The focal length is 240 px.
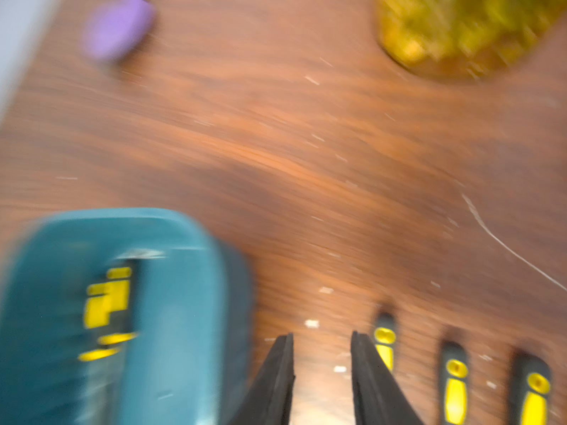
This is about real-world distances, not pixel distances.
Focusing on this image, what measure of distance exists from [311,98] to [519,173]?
6.91 inches

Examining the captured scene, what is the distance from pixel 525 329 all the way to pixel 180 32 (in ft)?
1.385

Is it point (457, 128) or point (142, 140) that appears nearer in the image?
point (457, 128)

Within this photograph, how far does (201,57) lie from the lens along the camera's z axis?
282 millimetres

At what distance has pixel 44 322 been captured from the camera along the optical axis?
0.639 feet

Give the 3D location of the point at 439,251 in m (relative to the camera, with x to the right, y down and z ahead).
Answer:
(0.113, 0.026, 0.162)

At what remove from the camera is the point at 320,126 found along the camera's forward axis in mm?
215

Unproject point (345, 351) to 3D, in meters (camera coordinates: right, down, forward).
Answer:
(0.045, 0.093, 0.167)

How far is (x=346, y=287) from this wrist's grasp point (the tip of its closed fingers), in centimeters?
9.1

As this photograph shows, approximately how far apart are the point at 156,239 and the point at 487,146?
0.277 m

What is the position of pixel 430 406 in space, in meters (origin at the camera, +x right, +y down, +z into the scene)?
(0.095, 0.117, 0.144)

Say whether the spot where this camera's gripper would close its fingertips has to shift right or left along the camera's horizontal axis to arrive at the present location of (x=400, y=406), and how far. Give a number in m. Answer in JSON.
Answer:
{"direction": "right", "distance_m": 0.018}

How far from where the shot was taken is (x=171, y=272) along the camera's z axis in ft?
0.738

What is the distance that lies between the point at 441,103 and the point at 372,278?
5.71 inches

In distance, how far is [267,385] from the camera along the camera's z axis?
0.212ft

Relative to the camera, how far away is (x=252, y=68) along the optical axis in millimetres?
256

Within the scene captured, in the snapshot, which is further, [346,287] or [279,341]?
[346,287]

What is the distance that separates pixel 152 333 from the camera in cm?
21.6

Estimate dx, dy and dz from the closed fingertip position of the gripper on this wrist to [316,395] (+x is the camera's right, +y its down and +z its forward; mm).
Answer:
(13, 69, 71)

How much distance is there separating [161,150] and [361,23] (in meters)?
0.235

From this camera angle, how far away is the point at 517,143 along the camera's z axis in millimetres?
161

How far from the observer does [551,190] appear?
148mm

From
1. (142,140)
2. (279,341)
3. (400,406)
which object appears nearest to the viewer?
(400,406)

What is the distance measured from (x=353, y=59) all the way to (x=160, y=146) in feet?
0.697

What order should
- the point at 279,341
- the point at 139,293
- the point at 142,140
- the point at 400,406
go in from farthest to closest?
1. the point at 142,140
2. the point at 139,293
3. the point at 279,341
4. the point at 400,406

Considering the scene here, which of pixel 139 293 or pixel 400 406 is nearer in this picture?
pixel 400 406

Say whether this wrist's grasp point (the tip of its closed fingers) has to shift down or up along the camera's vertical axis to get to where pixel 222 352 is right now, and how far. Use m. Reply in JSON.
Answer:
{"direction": "down", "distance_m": 0.019}
